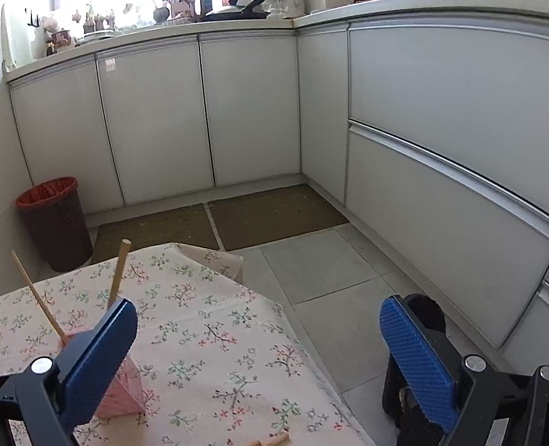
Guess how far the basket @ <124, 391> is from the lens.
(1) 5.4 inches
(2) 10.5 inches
2
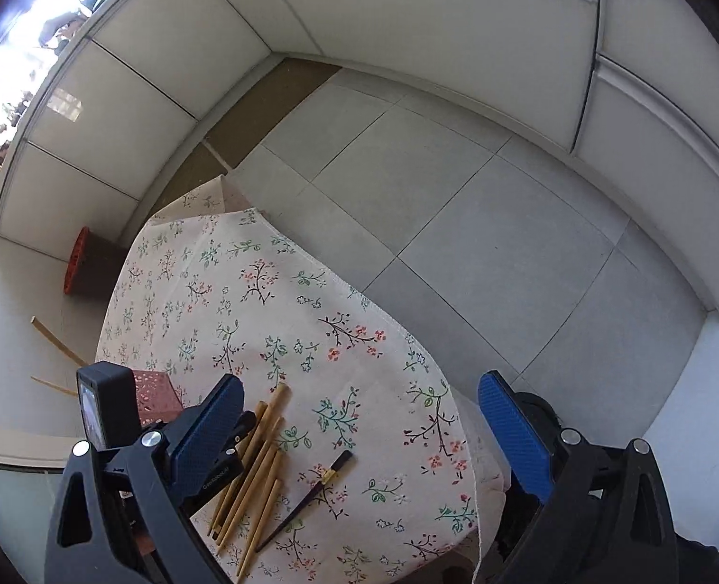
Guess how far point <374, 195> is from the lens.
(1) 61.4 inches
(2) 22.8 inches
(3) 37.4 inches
2
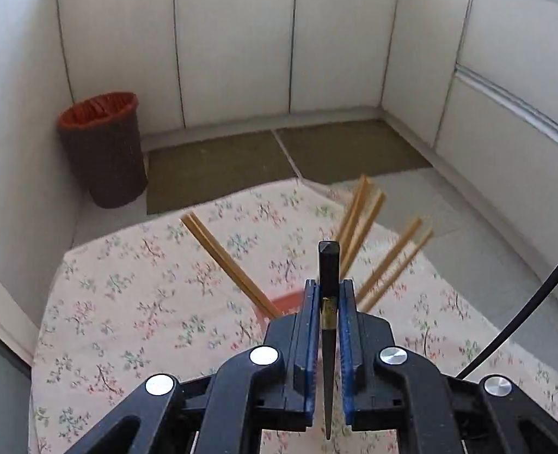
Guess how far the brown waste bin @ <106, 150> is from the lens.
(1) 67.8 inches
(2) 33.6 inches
2
